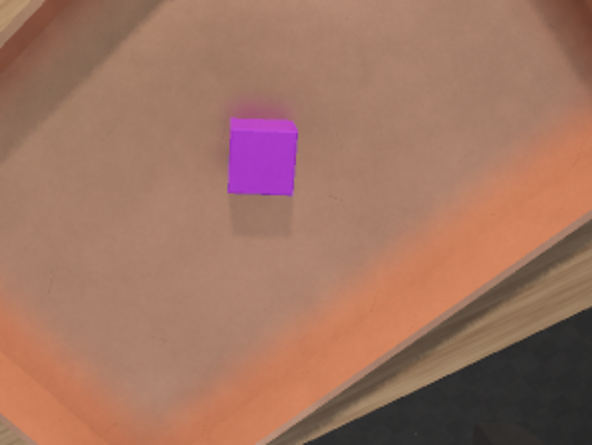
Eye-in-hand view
Q: What is the depth value of point column 143, row 176 (inches)? Digits only.
A: 9.8
Q: What distance separates the block at column 262, row 156 from the camera (inches)? Digits only.
A: 8.9
Q: Point column 431, row 135 from the tray at column 317, row 13, distance (inches)? Digits only.
A: 2.7
Q: Report the depth value at the tray at column 317, row 13. Give it in inches. Digits only.
A: 9.3
Q: camera to point column 431, row 135 distance pls
Give it in inches. Digits only.
A: 10.1
